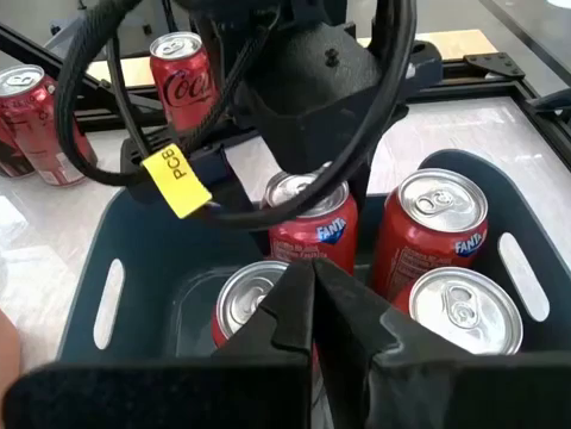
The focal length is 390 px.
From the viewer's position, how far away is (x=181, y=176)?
0.542ft

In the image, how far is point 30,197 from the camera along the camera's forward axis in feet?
1.442

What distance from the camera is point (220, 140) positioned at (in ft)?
0.655

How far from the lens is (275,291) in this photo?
0.083 meters

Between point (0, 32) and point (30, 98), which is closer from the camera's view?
point (30, 98)

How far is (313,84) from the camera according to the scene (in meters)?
0.148

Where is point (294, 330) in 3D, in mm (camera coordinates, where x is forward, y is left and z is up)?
(66, -1, -20)

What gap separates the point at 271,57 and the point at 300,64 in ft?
0.050

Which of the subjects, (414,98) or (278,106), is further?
(414,98)

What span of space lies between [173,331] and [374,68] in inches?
10.33

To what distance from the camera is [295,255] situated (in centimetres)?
23.9

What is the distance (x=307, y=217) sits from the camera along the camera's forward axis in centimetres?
23.3

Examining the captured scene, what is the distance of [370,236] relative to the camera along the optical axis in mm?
333

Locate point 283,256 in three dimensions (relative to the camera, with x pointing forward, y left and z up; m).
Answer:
(0.246, 0.001, -0.027)

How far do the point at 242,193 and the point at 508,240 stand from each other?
20.1cm

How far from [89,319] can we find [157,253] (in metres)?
0.089

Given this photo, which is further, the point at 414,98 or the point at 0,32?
the point at 414,98
